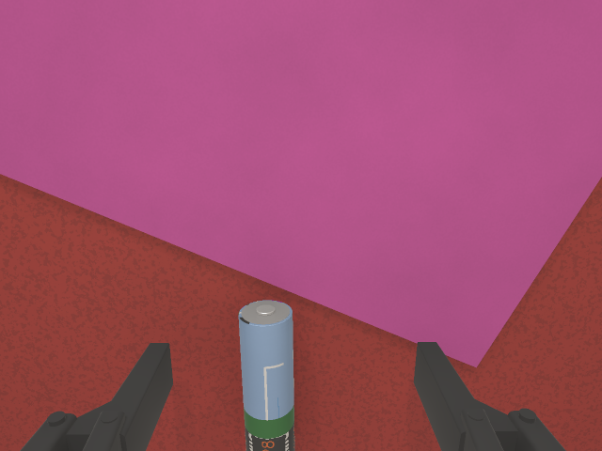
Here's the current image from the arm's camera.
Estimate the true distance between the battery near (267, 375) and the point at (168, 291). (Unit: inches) Approximately 2.1in.
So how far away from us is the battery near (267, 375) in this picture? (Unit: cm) Approximately 16.8cm.
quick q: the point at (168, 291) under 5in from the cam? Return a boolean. False
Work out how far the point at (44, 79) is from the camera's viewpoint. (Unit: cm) Approximately 15.3cm.
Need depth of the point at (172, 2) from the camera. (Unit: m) Approximately 0.146m.
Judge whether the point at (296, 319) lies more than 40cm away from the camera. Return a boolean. False
